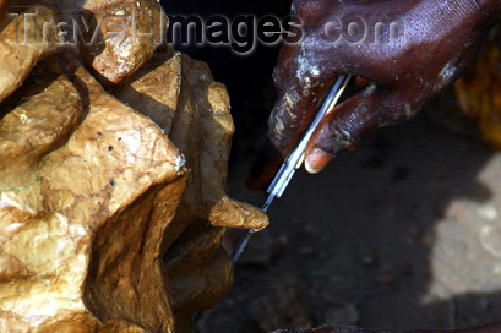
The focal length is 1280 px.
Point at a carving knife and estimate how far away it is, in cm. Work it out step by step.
Position in the image: (295, 154)
Opposite edges: (232, 260), (344, 76)
Span in the image = √((344 - 232)² + (260 - 76)²) = 215 px
True span ≈ 11.8 cm
Depth = focal length · true span / span in the image = 1280 · 11.8 / 215 = 70.3 cm
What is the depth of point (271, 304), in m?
0.866
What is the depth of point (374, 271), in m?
0.933
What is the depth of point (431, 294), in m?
0.928
